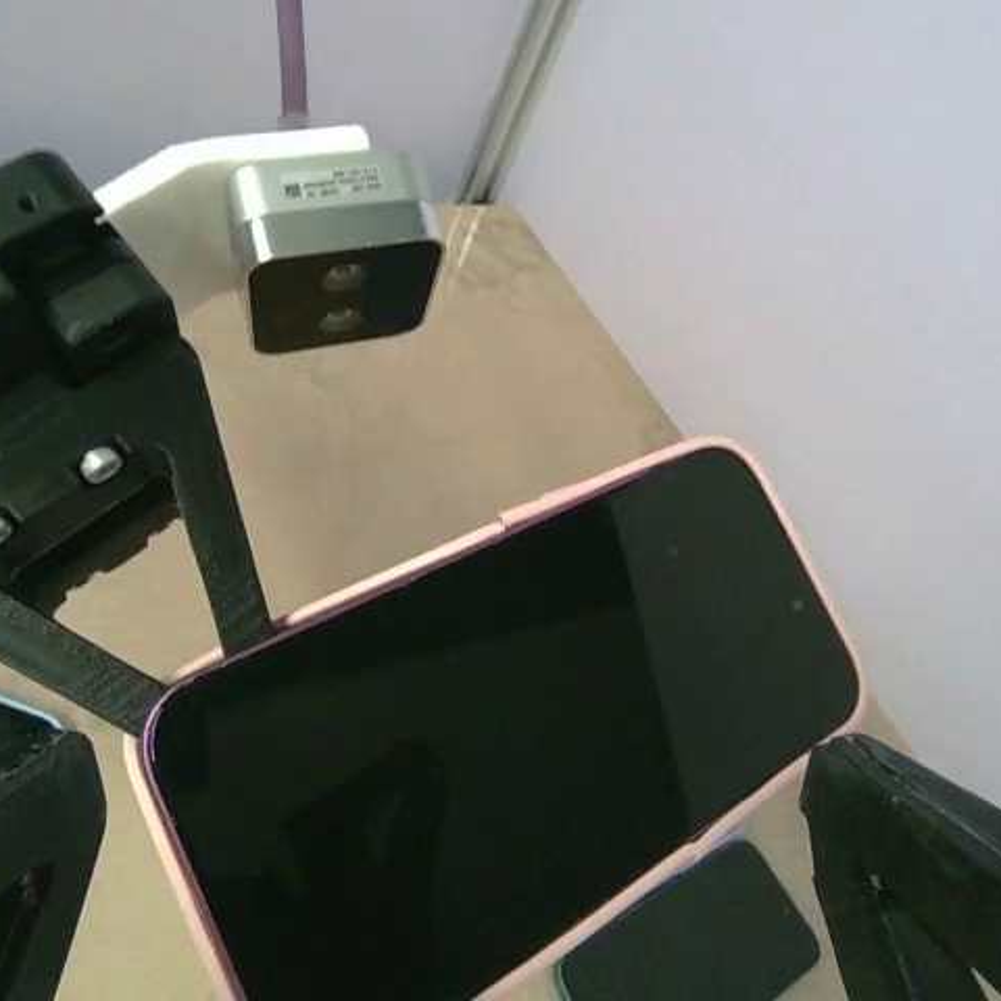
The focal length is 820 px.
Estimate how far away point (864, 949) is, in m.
0.081
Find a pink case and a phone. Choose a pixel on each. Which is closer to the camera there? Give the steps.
Pink case: pixel (549, 505), depth ≈ 17.3 cm
Phone: pixel (409, 797), depth ≈ 14.6 cm
Comparison: 14.6 < 17.3
Closer: phone
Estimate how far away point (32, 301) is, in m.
0.131
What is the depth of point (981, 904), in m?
0.063
